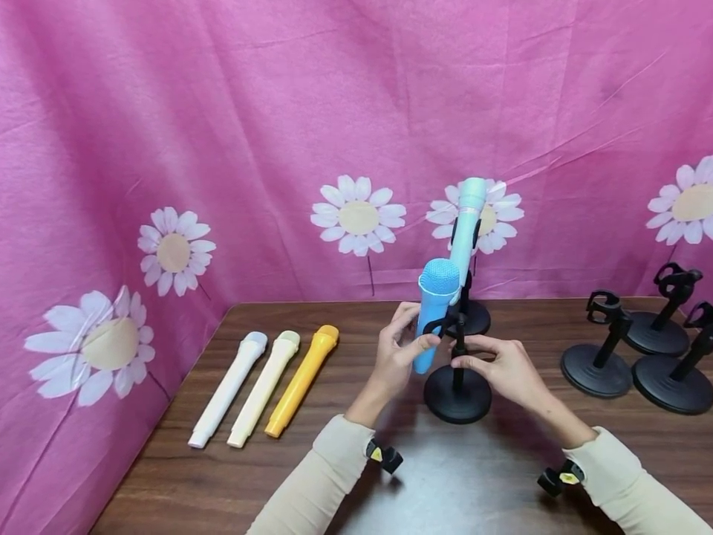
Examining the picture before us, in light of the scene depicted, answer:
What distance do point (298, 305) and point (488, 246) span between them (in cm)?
46.8

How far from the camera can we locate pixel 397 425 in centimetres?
55.8

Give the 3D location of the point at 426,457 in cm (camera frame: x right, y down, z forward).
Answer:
(10.6, 31.9, 50.9)

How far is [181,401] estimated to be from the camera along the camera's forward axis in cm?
66.2

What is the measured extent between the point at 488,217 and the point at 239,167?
18.32 inches

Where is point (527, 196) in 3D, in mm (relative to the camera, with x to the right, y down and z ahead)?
(313, -146, 597)

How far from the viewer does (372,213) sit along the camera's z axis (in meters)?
0.67

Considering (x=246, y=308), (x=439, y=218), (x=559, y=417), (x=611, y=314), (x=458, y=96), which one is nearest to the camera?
(x=559, y=417)

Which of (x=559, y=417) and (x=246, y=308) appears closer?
(x=559, y=417)

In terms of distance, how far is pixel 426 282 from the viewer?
1.285 ft

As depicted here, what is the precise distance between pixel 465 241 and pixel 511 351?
0.20 metres

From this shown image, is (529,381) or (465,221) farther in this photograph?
(465,221)

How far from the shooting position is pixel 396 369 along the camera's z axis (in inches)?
17.39

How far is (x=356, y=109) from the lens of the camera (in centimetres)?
56.4

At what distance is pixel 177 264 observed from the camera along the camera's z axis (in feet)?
2.26

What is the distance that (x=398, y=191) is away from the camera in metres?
0.64

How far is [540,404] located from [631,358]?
310 millimetres

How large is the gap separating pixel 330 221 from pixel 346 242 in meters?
0.06

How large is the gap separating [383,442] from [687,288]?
571 mm

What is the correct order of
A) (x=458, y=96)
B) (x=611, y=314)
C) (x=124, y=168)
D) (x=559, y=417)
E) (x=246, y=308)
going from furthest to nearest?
(x=246, y=308)
(x=124, y=168)
(x=458, y=96)
(x=611, y=314)
(x=559, y=417)

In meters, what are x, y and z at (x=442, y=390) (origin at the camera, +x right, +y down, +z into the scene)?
(0.148, 0.234, 0.573)

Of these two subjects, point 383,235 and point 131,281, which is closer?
point 131,281

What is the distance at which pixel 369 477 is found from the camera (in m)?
0.50
